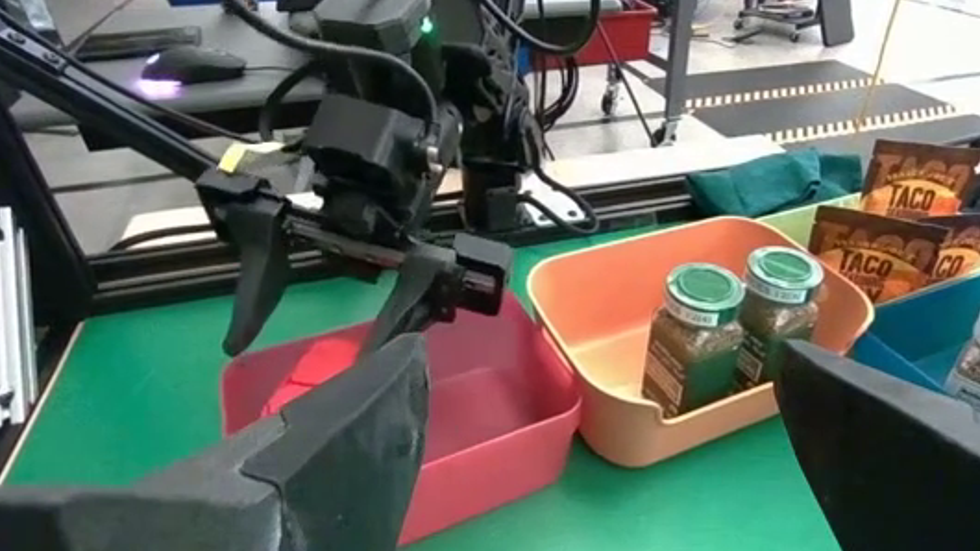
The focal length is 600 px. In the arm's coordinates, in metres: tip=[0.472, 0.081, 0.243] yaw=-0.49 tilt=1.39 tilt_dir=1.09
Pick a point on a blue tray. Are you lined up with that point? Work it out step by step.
Blue tray: at (916, 339)
Going straight down, the gripper lands: below the image
Error right in the image ≈ 0.251 m
Error up in the image ≈ 0.260 m
Image right, in the arm's axes = (cos(yaw), sin(yaw)) = (cos(-0.49), sin(-0.49)) = (0.882, -0.471)
Image up, in the arm's axes = (-sin(yaw), cos(yaw)) = (0.471, 0.882)
Move = error right · image right + error up · image up = 0.251 · (0.882, -0.471) + 0.260 · (0.471, 0.882) = (0.344, 0.111) m
New position = tip + move = (0.472, 0.081) + (0.344, 0.111) = (0.816, 0.192) m
Length of the move = √(0.344² + 0.111²) = 0.361 m
Lined up (within 0.02 m)? 0.361 ≥ 0.02, so no
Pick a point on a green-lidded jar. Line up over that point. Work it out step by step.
Green-lidded jar: at (694, 346)
Going straight down, the gripper lands: below the image
Error right in the image ≈ 0.068 m
Error up in the image ≈ 0.186 m
Image right, in the arm's axes = (cos(yaw), sin(yaw)) = (cos(-0.49), sin(-0.49)) = (0.882, -0.471)
Image up, in the arm's axes = (-sin(yaw), cos(yaw)) = (0.471, 0.882)
Move = error right · image right + error up · image up = 0.068 · (0.882, -0.471) + 0.186 · (0.471, 0.882) = (0.148, 0.132) m
New position = tip + move = (0.472, 0.081) + (0.148, 0.132) = (0.620, 0.213) m
Length of the move = √(0.148² + 0.132²) = 0.198 m
Lined up before moving (within 0.02 m)? 0.198 ≥ 0.02, so no
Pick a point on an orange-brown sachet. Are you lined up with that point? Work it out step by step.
Orange-brown sachet: at (879, 248)
Going straight down, the gripper lands: below the image
Error right in the image ≈ 0.209 m
Error up in the image ≈ 0.268 m
Image right, in the arm's axes = (cos(yaw), sin(yaw)) = (cos(-0.49), sin(-0.49)) = (0.882, -0.471)
Image up, in the arm's axes = (-sin(yaw), cos(yaw)) = (0.471, 0.882)
Move = error right · image right + error up · image up = 0.209 · (0.882, -0.471) + 0.268 · (0.471, 0.882) = (0.311, 0.138) m
New position = tip + move = (0.472, 0.081) + (0.311, 0.138) = (0.783, 0.219) m
Length of the move = √(0.311² + 0.138²) = 0.340 m
Lined up (within 0.02 m)? 0.340 ≥ 0.02, so no
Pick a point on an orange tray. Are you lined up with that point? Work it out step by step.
Orange tray: at (594, 289)
Going straight down, the gripper lands: below the image
Error right in the image ≈ 0.017 m
Error up in the image ≈ 0.285 m
Image right, in the arm's axes = (cos(yaw), sin(yaw)) = (cos(-0.49), sin(-0.49)) = (0.882, -0.471)
Image up, in the arm's axes = (-sin(yaw), cos(yaw)) = (0.471, 0.882)
Move = error right · image right + error up · image up = 0.017 · (0.882, -0.471) + 0.285 · (0.471, 0.882) = (0.149, 0.243) m
New position = tip + move = (0.472, 0.081) + (0.149, 0.243) = (0.621, 0.324) m
Length of the move = √(0.149² + 0.243²) = 0.285 m
Lined up (within 0.02 m)? 0.285 ≥ 0.02, so no
